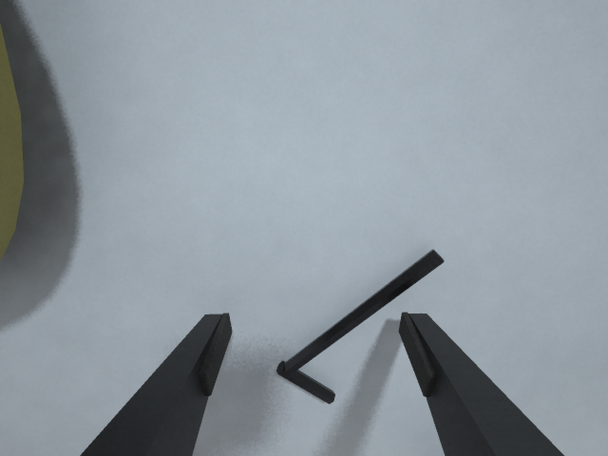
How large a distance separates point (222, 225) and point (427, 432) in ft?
0.504

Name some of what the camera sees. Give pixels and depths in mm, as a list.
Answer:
- hex key (350, 323): 103 mm

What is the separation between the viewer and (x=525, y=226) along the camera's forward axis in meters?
0.090

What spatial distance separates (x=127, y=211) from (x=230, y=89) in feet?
0.171

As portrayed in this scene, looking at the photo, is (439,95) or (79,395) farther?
(79,395)

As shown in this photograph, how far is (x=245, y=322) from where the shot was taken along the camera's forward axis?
4.32 inches

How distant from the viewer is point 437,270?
3.85 inches

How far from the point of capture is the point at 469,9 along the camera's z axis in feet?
0.212

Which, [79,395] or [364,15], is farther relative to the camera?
[79,395]

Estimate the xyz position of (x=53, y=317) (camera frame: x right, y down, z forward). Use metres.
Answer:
(-0.102, 0.036, 0.109)

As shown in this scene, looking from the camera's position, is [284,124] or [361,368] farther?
[361,368]

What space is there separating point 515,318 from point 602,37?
0.094m

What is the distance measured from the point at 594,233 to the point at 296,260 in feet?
0.331

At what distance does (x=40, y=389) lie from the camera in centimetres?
13.0

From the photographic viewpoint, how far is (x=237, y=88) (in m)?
0.072

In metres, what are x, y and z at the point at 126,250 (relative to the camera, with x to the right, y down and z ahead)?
(-0.062, 0.008, 0.095)

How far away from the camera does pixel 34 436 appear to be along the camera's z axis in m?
0.148

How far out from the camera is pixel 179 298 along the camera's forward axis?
104mm
